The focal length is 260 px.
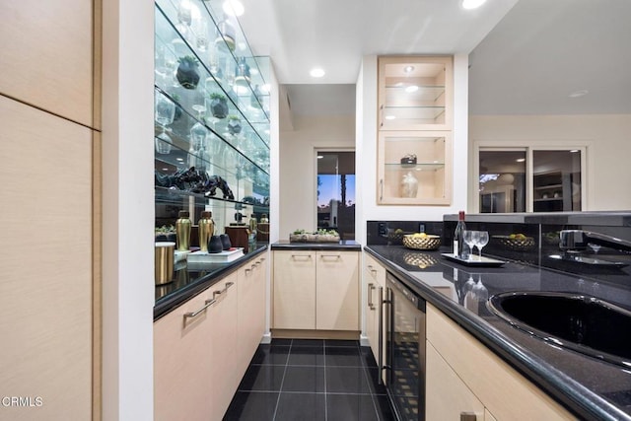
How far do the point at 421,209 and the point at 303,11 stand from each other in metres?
1.82

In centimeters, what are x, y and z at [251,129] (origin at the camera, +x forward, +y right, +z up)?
(228, -56, 71)

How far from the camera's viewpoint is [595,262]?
1090 millimetres

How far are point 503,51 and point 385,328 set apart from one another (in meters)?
2.72

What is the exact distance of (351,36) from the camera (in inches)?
81.0

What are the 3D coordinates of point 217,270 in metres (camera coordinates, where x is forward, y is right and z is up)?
(1.22, -0.46, -0.28)

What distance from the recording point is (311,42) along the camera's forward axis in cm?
213

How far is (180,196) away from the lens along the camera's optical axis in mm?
1342

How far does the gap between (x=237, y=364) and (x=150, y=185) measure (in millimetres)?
1251

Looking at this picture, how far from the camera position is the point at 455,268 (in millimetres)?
1298

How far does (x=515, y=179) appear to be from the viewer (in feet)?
13.1

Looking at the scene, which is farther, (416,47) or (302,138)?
(302,138)

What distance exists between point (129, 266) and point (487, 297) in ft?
3.42

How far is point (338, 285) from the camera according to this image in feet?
7.84

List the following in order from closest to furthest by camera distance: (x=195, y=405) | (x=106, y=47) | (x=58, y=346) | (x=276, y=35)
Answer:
(x=58, y=346) < (x=106, y=47) < (x=195, y=405) < (x=276, y=35)

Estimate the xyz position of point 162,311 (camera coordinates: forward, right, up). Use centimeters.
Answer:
(80, -47, -31)

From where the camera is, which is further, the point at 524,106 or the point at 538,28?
the point at 524,106

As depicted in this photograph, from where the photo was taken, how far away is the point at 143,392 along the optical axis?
0.71 metres

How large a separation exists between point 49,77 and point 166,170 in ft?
2.48

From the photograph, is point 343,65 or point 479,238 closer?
point 479,238

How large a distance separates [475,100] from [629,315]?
351 cm

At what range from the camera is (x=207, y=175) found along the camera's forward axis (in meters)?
1.52

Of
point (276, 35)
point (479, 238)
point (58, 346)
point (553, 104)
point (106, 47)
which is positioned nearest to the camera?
point (58, 346)
